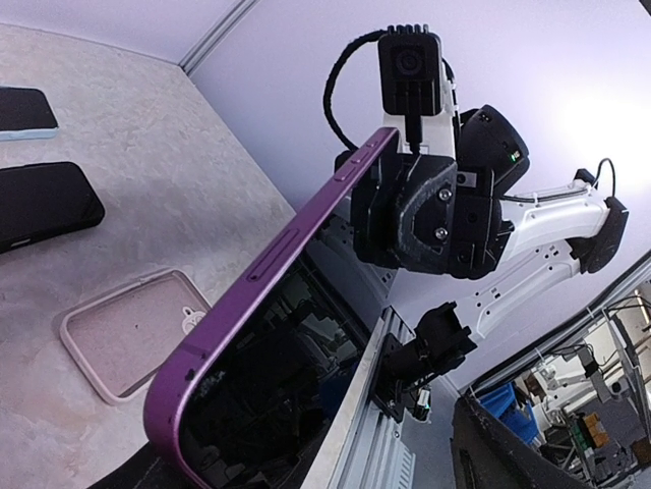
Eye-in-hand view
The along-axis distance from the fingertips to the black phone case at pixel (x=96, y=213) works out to 20.3 cm.
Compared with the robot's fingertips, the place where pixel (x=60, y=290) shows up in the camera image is higher.
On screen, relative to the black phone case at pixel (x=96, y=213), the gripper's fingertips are lower.
